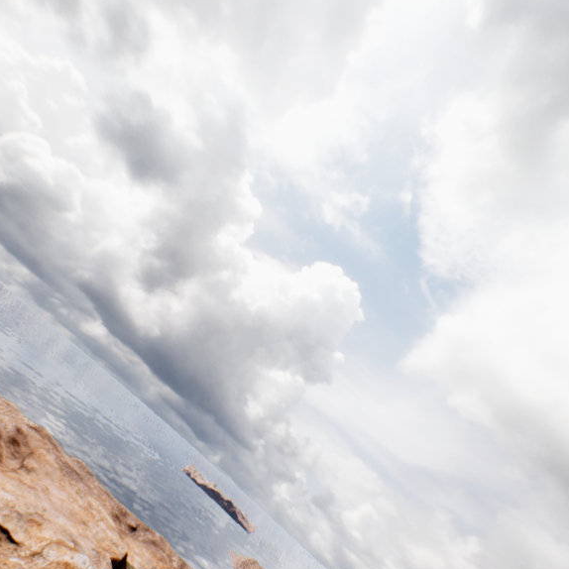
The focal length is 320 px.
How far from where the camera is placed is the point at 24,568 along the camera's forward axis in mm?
16826

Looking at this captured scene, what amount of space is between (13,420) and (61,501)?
8.19 metres

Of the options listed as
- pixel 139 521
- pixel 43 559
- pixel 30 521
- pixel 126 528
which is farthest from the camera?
pixel 139 521

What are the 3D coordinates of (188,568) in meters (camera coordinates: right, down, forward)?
(-13.18, 38.76, 41.03)

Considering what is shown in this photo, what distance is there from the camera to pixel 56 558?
62.1 ft

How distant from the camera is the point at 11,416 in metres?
27.4

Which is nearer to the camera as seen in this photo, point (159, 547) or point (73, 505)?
point (73, 505)

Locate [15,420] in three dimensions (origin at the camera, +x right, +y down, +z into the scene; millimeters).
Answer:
(-24288, 12359, 27117)

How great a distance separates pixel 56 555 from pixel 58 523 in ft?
14.9

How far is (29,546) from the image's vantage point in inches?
750

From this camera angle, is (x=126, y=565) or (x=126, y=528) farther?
(x=126, y=528)

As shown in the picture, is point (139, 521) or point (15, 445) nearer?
point (15, 445)

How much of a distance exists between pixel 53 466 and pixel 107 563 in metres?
10.1

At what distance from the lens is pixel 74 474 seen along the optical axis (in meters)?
31.7

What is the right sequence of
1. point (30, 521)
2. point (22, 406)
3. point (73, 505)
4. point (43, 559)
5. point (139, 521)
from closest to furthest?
point (43, 559) → point (30, 521) → point (73, 505) → point (139, 521) → point (22, 406)

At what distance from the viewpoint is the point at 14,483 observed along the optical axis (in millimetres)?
22541

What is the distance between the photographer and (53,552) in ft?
64.5

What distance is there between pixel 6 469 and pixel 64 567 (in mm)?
10189

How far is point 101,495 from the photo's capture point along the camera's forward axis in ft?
114

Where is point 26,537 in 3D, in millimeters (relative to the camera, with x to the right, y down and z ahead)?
(-17038, 16711, 19527)

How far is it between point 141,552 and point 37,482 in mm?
18285

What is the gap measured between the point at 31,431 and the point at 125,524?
18.0m

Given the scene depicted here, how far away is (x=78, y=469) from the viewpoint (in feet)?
114
